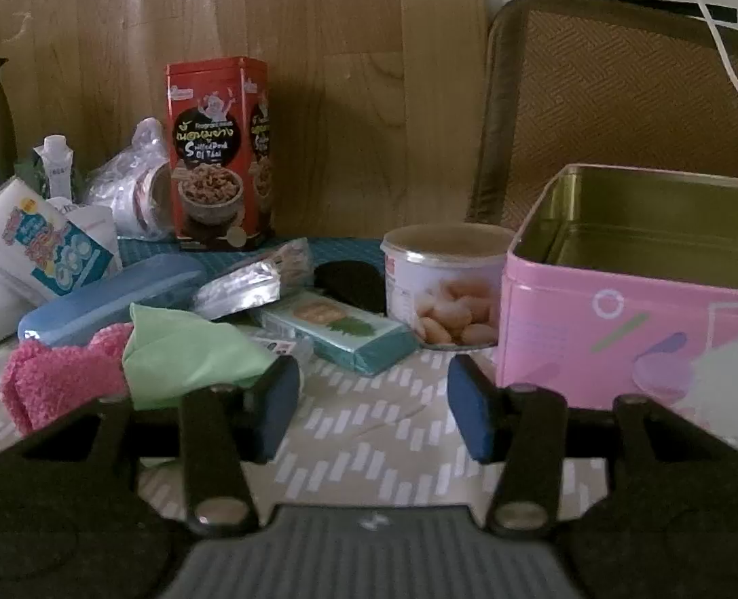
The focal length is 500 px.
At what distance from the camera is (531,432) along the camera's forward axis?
0.259ft

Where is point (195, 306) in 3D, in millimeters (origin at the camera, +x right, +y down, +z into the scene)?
(-107, 6, 301)

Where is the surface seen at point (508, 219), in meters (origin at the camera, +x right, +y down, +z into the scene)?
(0.144, -0.081, 0.504)

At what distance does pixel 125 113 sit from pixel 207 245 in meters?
0.248

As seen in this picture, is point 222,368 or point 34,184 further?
point 34,184

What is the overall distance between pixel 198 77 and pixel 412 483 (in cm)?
39.6

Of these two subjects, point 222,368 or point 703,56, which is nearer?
point 222,368

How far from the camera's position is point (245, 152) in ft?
1.441

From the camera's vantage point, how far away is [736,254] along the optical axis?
1.239 ft

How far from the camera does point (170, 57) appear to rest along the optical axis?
20.24 inches

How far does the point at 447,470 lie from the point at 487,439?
98 millimetres

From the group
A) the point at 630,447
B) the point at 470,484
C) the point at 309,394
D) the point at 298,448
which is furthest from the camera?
the point at 309,394

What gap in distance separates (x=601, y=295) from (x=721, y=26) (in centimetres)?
44.0

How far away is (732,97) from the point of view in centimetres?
38.5

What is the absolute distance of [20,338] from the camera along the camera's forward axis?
0.230 metres

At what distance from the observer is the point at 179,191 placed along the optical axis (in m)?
0.454

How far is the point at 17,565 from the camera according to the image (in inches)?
1.64

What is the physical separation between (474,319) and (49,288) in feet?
0.831

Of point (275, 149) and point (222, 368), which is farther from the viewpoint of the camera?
point (275, 149)

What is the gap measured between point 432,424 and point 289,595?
0.169 metres

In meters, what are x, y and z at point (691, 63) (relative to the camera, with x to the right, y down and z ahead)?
(0.325, -0.227, 0.388)

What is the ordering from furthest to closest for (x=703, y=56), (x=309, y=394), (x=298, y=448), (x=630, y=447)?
(x=703, y=56)
(x=309, y=394)
(x=298, y=448)
(x=630, y=447)

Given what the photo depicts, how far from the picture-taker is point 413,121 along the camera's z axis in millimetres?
498
